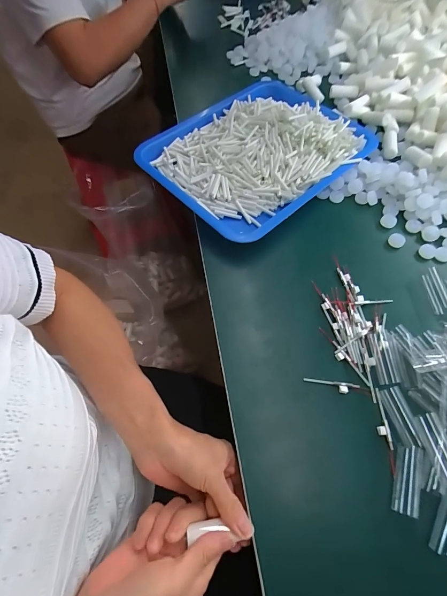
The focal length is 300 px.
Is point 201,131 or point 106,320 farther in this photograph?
point 201,131

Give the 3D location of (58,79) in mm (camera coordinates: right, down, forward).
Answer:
(-378, -499, 678)

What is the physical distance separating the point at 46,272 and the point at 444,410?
1.439 ft

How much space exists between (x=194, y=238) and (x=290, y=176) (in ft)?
2.41

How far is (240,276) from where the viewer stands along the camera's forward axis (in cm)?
38.7

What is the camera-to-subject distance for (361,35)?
63.7 centimetres

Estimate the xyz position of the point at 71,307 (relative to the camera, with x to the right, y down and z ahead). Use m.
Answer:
(-0.176, 0.011, 0.342)

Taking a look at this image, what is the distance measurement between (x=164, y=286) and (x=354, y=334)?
818 millimetres

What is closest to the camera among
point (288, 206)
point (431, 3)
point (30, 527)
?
point (30, 527)

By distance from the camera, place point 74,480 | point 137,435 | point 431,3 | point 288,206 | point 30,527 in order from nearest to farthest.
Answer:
point 30,527, point 74,480, point 137,435, point 288,206, point 431,3

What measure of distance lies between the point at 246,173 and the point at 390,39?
465 mm

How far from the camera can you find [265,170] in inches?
17.82

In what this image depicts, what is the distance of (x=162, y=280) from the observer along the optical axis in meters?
1.09

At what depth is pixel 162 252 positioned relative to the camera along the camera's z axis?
116.5 centimetres

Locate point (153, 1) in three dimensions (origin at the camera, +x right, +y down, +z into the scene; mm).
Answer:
(-147, -618, 618)

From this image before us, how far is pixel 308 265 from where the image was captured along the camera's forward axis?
0.40 m

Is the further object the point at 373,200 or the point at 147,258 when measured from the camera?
the point at 147,258

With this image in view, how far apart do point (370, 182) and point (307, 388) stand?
1.101ft

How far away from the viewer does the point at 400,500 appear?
10.75 inches

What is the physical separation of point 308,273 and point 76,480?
331mm

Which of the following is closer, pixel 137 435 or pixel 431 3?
pixel 137 435

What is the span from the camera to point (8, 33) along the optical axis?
2.147ft

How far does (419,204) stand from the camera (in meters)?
0.43
